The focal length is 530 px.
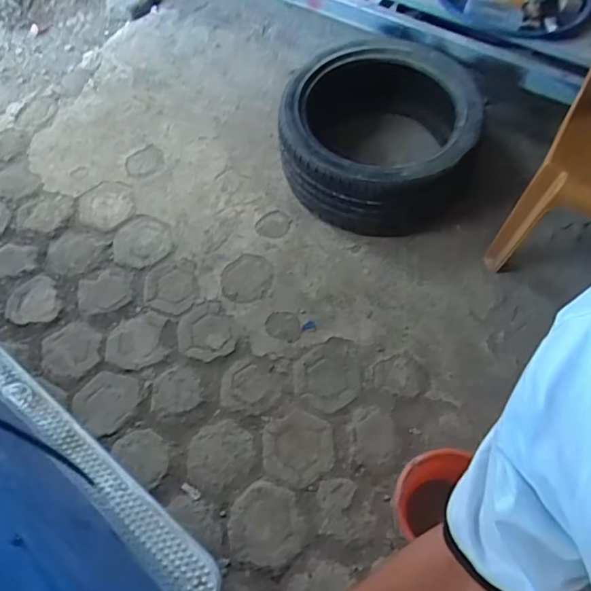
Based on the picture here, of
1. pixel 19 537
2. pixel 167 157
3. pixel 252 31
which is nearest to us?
pixel 19 537

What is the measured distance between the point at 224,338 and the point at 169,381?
19.2 centimetres

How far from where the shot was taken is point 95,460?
46.50 inches

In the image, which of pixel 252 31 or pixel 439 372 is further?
pixel 252 31

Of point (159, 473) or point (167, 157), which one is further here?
point (167, 157)

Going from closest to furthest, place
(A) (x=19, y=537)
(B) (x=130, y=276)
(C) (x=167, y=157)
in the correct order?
(A) (x=19, y=537)
(B) (x=130, y=276)
(C) (x=167, y=157)

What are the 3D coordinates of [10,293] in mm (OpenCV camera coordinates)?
(-857, -7, 1601)

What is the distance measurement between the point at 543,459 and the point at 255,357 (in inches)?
48.12

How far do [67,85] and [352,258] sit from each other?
1421 millimetres

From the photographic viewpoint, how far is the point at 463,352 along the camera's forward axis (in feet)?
4.964

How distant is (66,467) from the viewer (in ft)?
3.442

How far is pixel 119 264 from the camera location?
1.656m

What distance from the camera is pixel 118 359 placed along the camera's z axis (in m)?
1.508

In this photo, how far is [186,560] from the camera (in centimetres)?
107.0

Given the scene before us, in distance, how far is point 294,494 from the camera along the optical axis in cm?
133.7

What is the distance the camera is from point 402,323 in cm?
158.1

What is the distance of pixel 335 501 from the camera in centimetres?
131.9

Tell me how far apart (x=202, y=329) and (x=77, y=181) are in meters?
0.756

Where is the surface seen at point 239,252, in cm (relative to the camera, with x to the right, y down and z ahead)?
(-17.5, -13.5, 165.9)

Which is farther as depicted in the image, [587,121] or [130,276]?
[130,276]

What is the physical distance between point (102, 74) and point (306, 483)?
1.818 meters

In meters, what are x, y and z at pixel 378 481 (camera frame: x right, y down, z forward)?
(0.210, 0.469, 1.344)

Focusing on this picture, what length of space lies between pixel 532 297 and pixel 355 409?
65.0 centimetres
